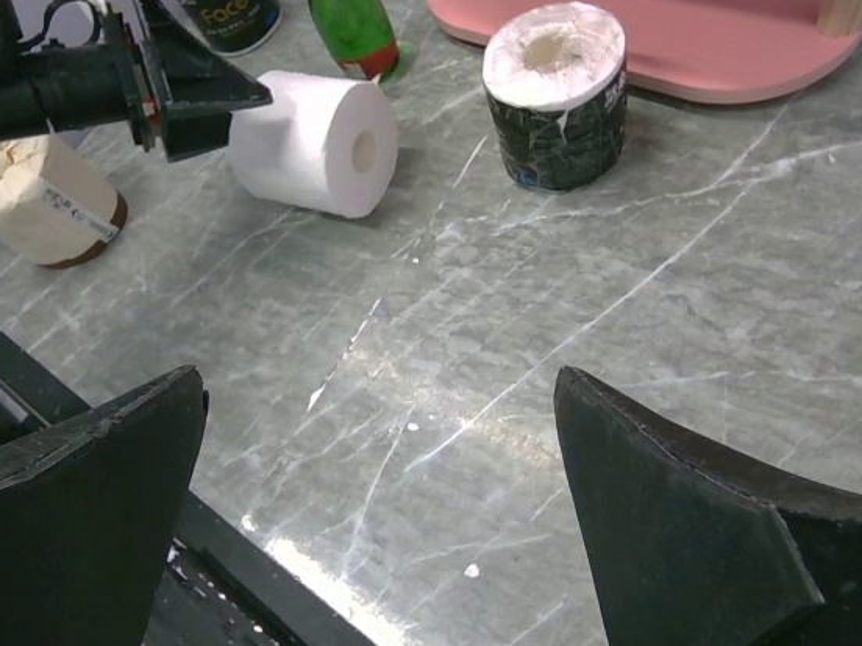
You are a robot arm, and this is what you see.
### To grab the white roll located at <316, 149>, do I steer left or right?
Left.

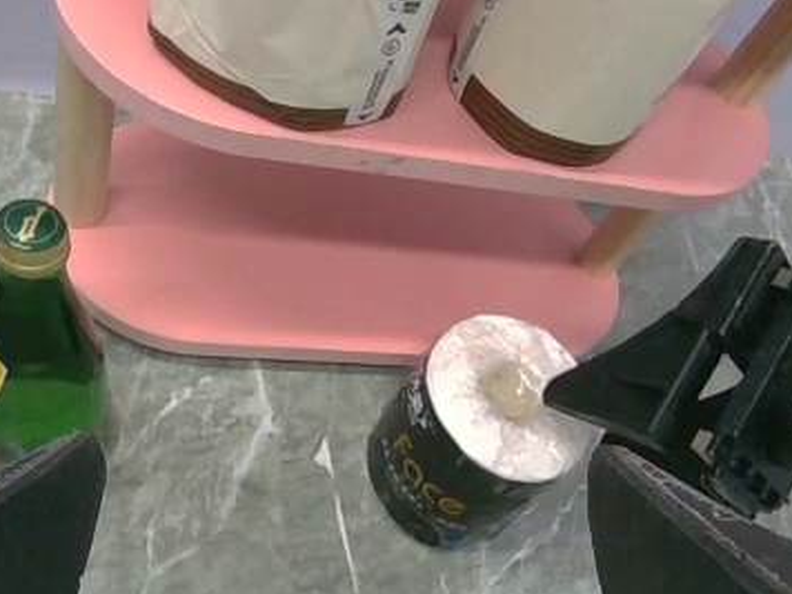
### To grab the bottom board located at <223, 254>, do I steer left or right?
Left.

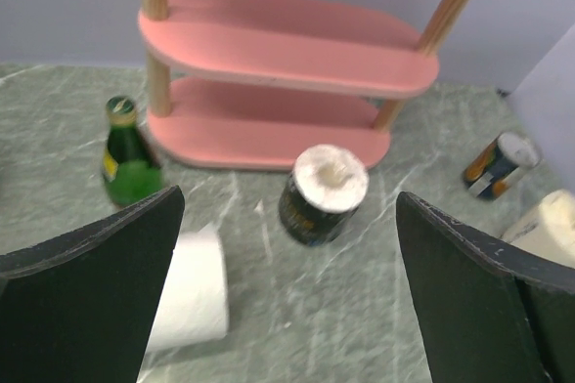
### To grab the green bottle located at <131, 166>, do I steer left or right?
Left.

